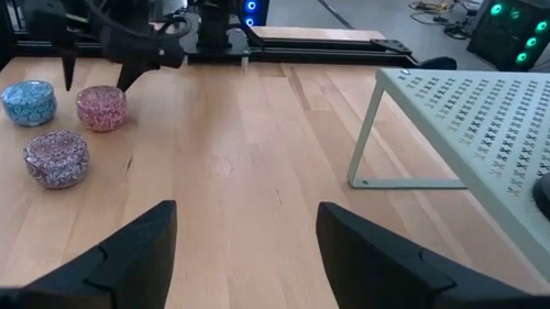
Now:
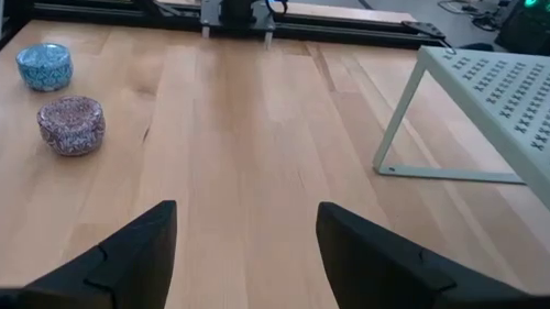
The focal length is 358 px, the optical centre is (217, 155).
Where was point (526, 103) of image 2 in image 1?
[471, 118]
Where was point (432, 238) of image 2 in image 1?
hidden
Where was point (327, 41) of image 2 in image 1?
[300, 62]
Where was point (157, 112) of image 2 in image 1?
[140, 141]
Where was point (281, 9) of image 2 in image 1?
[255, 34]
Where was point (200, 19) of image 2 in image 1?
[178, 47]
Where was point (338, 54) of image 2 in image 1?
[311, 74]
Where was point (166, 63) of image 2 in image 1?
[147, 92]
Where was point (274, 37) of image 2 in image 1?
[250, 61]
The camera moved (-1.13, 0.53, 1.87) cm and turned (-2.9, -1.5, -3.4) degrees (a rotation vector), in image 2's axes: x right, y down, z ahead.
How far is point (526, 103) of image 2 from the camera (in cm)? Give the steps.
Match in image 1: (471, 118)
Lens distortion: small
Without the rotation = (471, 118) rotated by (2.9, 1.5, 3.4) degrees = (489, 115)
Parallax in x = 489 - 526 = -37 px
Pixels from centre = 489 - 217 = 272 px
Depth = (focal length × move right - pixels from centre × move ahead) / parallax = (358 × (-1.13) - 272 × 1.87) / (-37) = (-404.54 - 508.64) / (-37) = -913.18 / (-37) = 24.7 cm
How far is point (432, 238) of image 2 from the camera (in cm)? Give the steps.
Match in image 1: hidden, so can't triangulate
Depth by eye ≈ 32.5 cm
